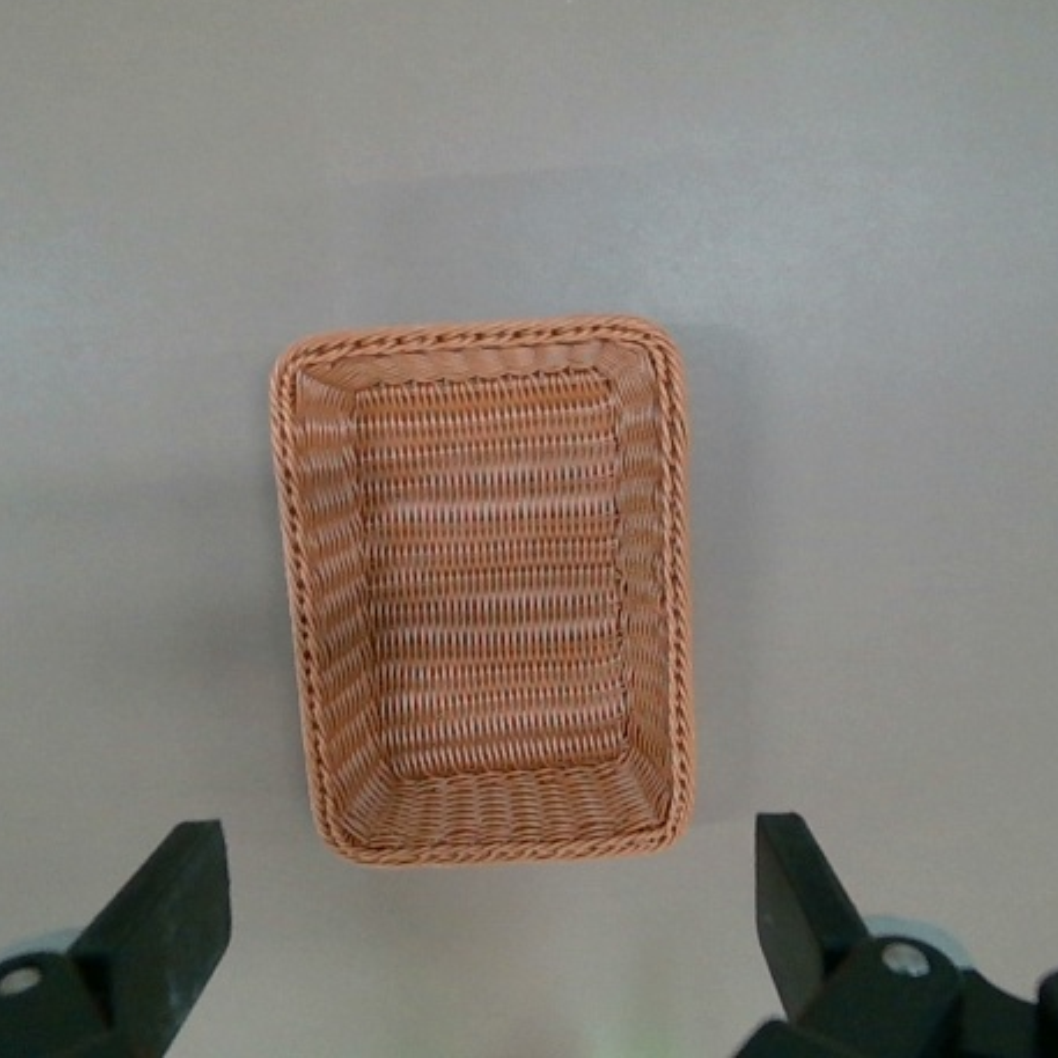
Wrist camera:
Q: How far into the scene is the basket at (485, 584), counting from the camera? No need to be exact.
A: 24 in
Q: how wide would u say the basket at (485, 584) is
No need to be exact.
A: 10 in
